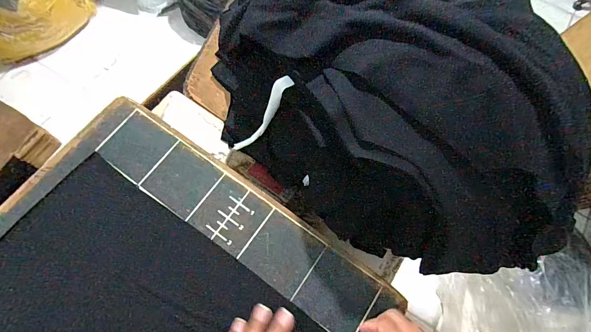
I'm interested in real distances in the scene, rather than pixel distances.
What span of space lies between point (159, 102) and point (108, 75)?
1.22 m

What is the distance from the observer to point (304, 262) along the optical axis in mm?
462

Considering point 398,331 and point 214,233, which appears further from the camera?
point 214,233

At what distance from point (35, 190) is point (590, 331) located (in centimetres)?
178.4

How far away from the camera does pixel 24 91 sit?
1598mm

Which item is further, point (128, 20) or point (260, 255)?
point (128, 20)

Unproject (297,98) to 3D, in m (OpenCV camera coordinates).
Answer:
(0.004, -0.121, 0.545)

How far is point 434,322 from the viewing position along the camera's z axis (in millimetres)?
1266

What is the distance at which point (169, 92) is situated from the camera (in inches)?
26.90

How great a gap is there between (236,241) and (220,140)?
25.6 cm

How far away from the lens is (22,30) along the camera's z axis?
1.53m

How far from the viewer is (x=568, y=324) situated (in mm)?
1134

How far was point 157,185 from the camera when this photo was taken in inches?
19.54

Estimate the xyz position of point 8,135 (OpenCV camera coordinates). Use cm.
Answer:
(-126.0, -13.5, 133.5)

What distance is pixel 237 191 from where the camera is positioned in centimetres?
49.2

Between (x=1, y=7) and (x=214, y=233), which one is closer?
(x=214, y=233)

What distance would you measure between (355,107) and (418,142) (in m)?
0.11

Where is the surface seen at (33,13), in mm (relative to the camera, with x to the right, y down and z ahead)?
(-1263, -735, 1464)

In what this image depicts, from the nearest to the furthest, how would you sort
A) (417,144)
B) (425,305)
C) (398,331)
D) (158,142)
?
(398,331) → (417,144) → (158,142) → (425,305)

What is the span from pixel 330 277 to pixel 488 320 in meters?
1.13

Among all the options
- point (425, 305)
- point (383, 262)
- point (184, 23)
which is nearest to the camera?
point (383, 262)

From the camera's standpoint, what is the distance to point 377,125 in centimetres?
47.5

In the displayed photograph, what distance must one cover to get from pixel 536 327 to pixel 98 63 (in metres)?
2.27
